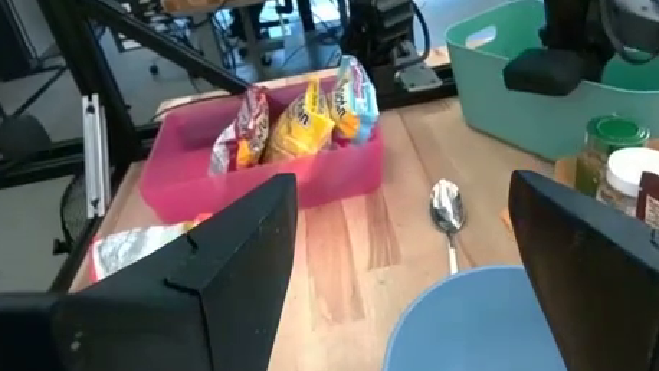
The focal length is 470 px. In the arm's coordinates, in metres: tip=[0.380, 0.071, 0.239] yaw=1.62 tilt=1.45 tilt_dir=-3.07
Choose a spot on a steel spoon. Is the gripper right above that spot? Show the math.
Steel spoon: at (448, 207)
Where the gripper would land: below the picture
Offset right in the picture: about 0.019 m
Offset up in the picture: about 0.269 m
Picture right, in the arm's axes = (cos(yaw), sin(yaw)) = (cos(1.62), sin(1.62)) = (-0.049, 0.999)
Picture up, in the arm's axes = (-sin(yaw), cos(yaw)) = (-0.999, -0.049)
Move = offset right * picture right + offset up * picture up = 0.019 * (-0.049, 0.999) + 0.269 * (-0.999, -0.049) = (-0.270, 0.006) m
New position = tip + move = (0.380, 0.071) + (-0.270, 0.006) = (0.110, 0.077) m
Distance to move = sqrt((-0.270)^2 + 0.006^2) = 0.270 m
Lined up (within 0.02 m)? 0.270 >= 0.02, so no
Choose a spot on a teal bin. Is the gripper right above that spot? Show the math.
Teal bin: at (530, 120)
Where the gripper would land: below the picture
Offset right in the picture: about 0.123 m
Offset up in the picture: about 0.354 m
Picture right, in the arm's axes = (cos(yaw), sin(yaw)) = (cos(1.62), sin(1.62)) = (-0.049, 0.999)
Picture up, in the arm's axes = (-sin(yaw), cos(yaw)) = (-0.999, -0.049)
Move = offset right * picture right + offset up * picture up = 0.123 * (-0.049, 0.999) + 0.354 * (-0.999, -0.049) = (-0.360, 0.106) m
New position = tip + move = (0.380, 0.071) + (-0.360, 0.106) = (0.020, 0.177) m
Distance to move = sqrt((-0.360)^2 + 0.106^2) = 0.375 m
Lined up (within 0.02 m)? 0.375 >= 0.02, so no
